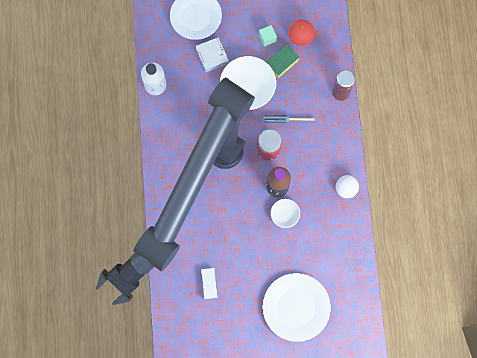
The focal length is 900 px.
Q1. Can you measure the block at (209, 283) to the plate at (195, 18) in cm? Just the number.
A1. 81

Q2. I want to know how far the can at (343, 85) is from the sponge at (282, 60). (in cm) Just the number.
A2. 22

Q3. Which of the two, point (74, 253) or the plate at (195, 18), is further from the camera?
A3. point (74, 253)

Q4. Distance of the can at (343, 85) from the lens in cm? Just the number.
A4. 255

